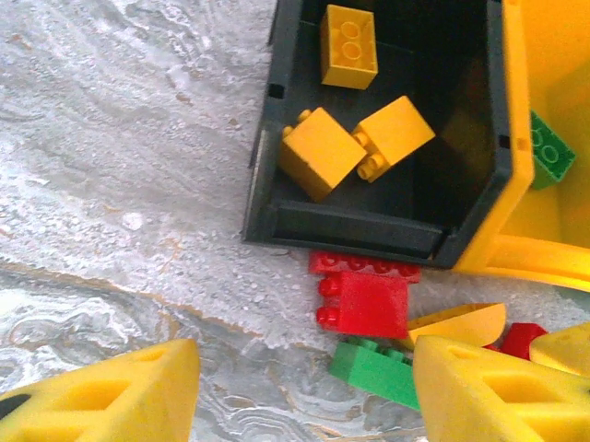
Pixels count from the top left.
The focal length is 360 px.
I need the actual distance from the spot at (168, 287) to the spot at (559, 222), not the on-screen one. Round it. -> 28 centimeters
what depth is the spot at (559, 222) at
Round it. -> 27 centimeters
Compared with the spot at (251, 66), is the spot at (168, 287) farther from the camera? -> no
The spot at (255, 72) is it farther from camera than the spot at (34, 141)? -> yes
Assess if the spot at (372, 64) is at a larger distance from the camera than the spot at (513, 77). -> yes
From the spot at (251, 66), how far is the spot at (513, 77)? Round it. -> 16 centimeters
